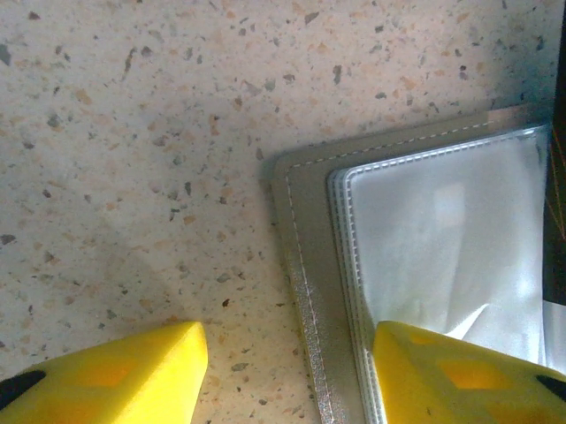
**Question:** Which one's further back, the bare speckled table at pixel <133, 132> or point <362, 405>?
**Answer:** Point <362, 405>

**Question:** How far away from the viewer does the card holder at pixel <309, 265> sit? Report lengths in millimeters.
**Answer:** 90 millimeters

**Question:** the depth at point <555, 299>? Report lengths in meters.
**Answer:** 0.099 meters

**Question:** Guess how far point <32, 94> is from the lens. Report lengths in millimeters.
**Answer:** 73 millimeters

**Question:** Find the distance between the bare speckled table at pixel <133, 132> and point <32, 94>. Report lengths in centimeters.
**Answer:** 2.1 centimeters

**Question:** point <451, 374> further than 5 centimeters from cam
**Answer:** Yes

